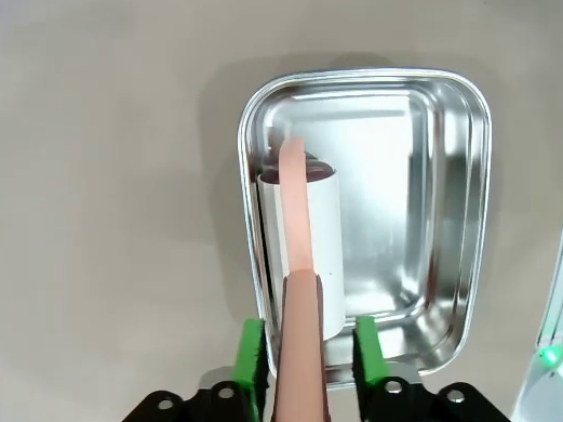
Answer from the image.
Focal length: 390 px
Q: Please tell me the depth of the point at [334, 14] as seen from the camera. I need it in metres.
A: It's 0.21 m away.
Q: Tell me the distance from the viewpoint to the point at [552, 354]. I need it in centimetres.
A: I'd estimate 48 cm.
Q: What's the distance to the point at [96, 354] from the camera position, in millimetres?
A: The point at [96, 354] sits about 281 mm away.
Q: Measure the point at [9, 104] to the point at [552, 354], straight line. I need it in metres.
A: About 0.73 m.
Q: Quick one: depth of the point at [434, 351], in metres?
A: I'd say 0.23 m.
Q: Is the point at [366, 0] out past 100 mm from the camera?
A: yes
